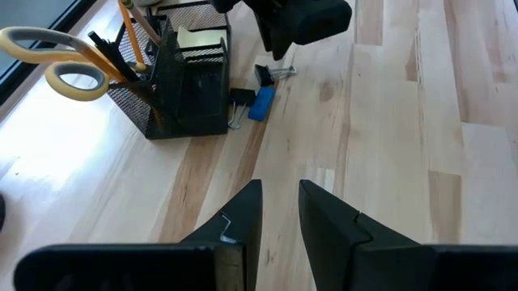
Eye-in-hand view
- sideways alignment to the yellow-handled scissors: left 15.9 centimeters
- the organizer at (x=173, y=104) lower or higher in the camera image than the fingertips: higher
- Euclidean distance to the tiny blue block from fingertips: 23.3 centimeters
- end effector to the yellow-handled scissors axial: 13.0 centimeters
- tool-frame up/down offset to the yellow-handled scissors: up 4.9 centimeters
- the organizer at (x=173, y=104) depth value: 30.3 centimeters
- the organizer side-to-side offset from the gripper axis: left 11.2 centimeters
